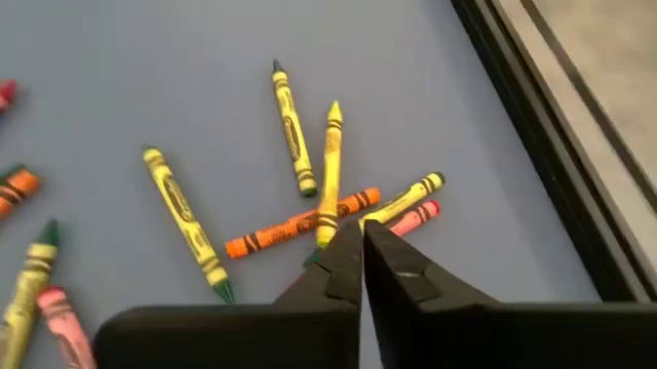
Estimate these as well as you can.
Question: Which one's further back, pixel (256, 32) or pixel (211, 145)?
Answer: The farther one is pixel (256, 32).

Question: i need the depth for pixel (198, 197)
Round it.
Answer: 17 cm, roughly.

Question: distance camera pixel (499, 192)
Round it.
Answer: The depth is 20 cm.

